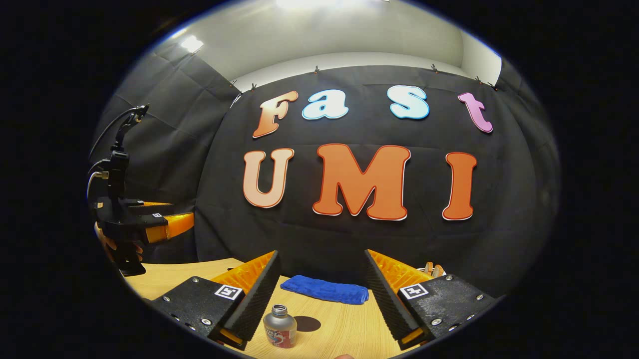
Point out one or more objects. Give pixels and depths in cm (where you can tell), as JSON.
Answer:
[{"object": "small silver water bottle", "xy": [279, 326]}, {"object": "folded blue cloth", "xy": [324, 290], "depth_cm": 50.3}, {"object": "dark round coaster", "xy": [307, 324]}]

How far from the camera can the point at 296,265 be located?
606mm

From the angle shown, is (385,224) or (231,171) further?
(231,171)

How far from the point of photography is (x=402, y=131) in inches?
21.29

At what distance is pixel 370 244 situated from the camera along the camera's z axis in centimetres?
52.1

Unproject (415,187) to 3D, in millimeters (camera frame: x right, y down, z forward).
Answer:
(334, 15, 498)

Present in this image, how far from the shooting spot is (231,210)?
28.60 inches

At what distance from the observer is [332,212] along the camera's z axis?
22.91 inches

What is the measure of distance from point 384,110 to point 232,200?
0.869 m

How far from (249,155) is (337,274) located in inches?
29.51

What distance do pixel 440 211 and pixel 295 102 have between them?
882 millimetres

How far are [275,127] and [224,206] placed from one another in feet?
1.780

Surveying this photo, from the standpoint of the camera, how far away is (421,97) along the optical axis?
1.774 ft

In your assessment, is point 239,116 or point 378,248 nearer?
point 378,248

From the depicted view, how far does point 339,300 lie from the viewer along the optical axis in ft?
1.453

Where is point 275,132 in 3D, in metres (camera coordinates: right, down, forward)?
(-0.226, -0.289, 0.739)

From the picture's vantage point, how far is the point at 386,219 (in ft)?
1.682
